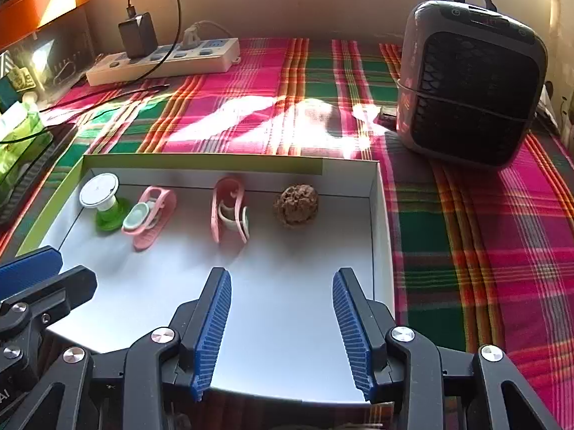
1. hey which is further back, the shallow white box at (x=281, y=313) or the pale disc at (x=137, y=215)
the pale disc
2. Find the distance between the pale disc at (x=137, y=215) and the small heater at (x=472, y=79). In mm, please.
250 mm
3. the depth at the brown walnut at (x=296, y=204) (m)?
0.183 m
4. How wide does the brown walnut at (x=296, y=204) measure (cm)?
2.7 cm
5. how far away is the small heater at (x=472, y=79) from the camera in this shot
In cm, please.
17.4 cm
